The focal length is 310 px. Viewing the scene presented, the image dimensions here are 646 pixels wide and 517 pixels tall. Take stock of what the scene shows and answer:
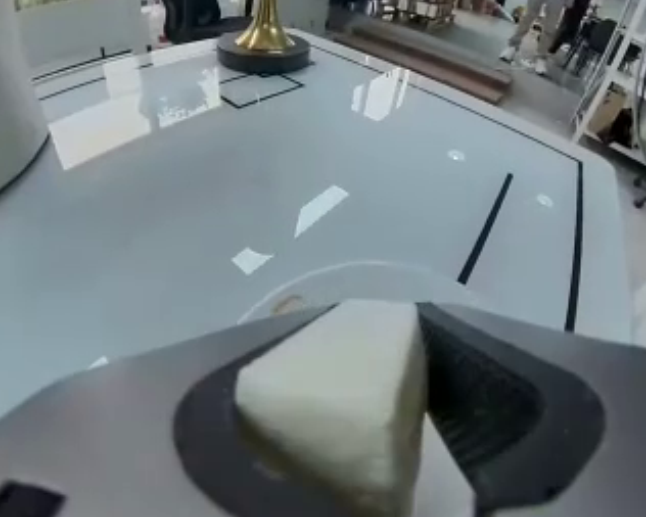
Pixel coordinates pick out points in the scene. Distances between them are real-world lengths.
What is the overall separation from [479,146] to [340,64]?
242mm

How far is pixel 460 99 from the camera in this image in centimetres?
35.3

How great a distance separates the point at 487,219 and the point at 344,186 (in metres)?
0.115

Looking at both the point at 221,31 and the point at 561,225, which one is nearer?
the point at 561,225

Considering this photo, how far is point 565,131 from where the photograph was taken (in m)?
1.964

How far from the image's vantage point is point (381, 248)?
0.650 ft

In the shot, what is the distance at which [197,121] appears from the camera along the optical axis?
26.1cm

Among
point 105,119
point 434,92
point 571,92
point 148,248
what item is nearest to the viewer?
point 148,248

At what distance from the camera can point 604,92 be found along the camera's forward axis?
145.9cm

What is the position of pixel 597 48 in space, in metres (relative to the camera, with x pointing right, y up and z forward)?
(3.216, 2.240, 2.126)

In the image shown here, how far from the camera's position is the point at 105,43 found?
0.453 m

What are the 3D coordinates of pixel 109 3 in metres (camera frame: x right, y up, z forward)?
(-0.435, 0.433, 0.402)

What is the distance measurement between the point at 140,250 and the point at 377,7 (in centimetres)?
454.9

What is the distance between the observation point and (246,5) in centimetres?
163.2

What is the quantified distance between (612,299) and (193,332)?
0.889 feet

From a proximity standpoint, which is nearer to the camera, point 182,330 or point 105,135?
point 182,330

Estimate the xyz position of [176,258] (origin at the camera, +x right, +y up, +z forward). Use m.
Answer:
(-0.085, -0.003, 0.180)

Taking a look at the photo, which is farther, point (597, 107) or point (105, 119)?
point (597, 107)

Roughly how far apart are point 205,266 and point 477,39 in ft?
14.129

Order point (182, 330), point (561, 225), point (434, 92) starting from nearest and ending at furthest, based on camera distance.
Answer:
point (182, 330) → point (561, 225) → point (434, 92)

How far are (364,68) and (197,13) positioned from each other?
79.54 inches

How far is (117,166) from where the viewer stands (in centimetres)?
21.6

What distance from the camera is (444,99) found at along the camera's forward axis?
1.141 feet
